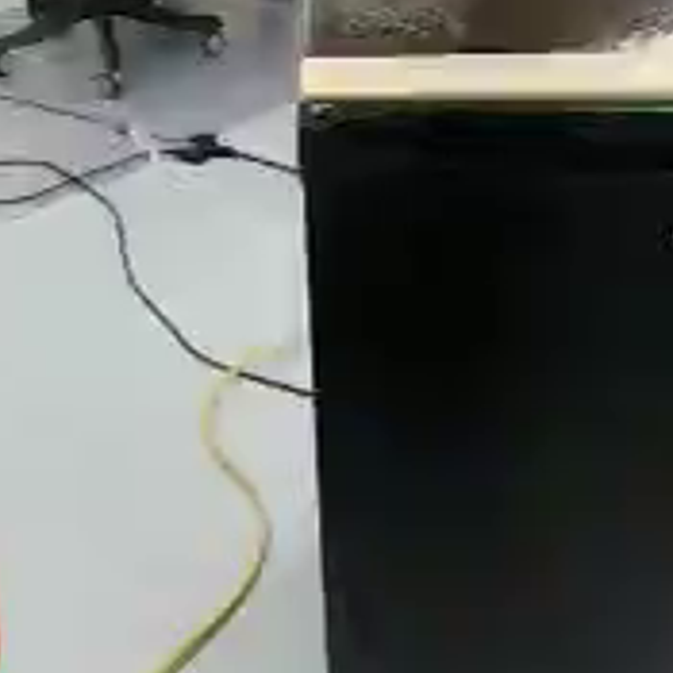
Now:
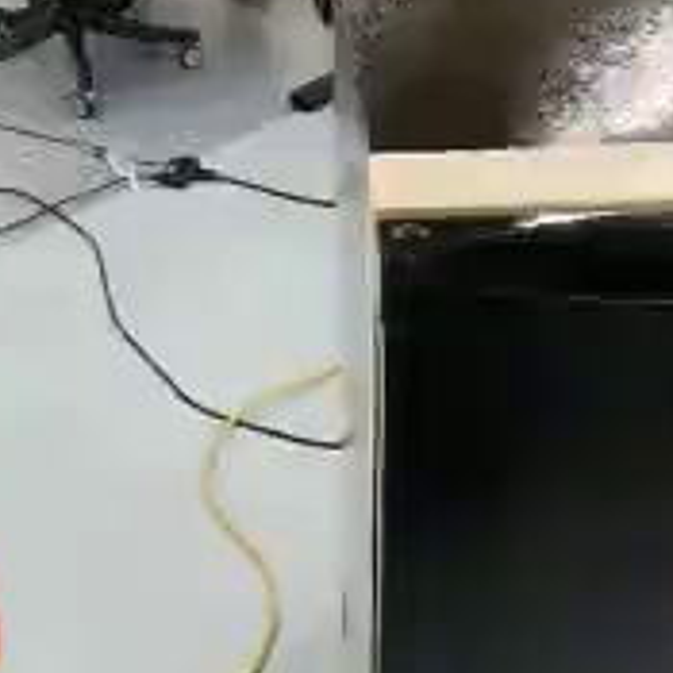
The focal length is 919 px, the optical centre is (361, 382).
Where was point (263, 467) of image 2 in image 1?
[261, 412]
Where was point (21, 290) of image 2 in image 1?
[44, 252]
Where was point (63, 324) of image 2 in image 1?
[83, 283]
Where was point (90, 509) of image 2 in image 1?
[100, 446]
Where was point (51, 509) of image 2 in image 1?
[65, 445]
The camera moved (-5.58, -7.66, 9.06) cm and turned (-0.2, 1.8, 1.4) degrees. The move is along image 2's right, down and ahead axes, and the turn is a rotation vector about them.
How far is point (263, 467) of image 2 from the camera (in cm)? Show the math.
Same point in image 1: (261, 412)
Lens distortion: small
Corrected for the turn = (261, 412) rotated by (0.2, -1.8, -1.4) degrees = (232, 412)
Shift in y = 412 - 467 = -55 px
Pixels from centre = 412 - 382 = 30 px
Depth = (focal length × move down - pixels from centre × move ahead) / shift = (919 × (-7.66) - 30 × 9.06) / (-55) = (-7039.54 - 271.8) / (-55) = -7311.34 / (-55) = 132.9 cm
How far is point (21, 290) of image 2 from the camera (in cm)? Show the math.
Same point in image 1: (44, 252)
Lens distortion: small
Corrected for the turn = (44, 252) rotated by (0.2, -1.8, -1.4) degrees = (8, 255)
Shift in y = 255 - 290 = -35 px
Pixels from centre = 255 - 382 = -127 px
Depth = (focal length × move down - pixels from centre × move ahead) / shift = (919 × (-7.66) - (-127) × 9.06) / (-35) = (-7039.54 - (-1150.62)) / (-35) = -5888.92 / (-35) = 168.3 cm
